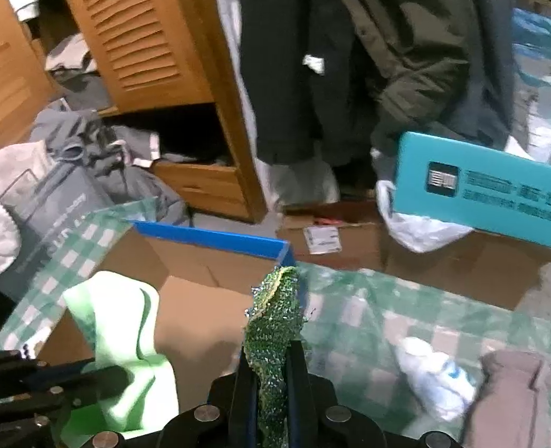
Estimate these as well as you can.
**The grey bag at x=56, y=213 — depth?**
590 millimetres or so.

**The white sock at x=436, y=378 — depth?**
247 millimetres or so.

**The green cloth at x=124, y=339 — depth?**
156 millimetres or so.

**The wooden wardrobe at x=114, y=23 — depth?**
654 millimetres or so.

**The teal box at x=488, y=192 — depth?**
428 millimetres or so.

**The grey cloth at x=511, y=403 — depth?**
206 millimetres or so.

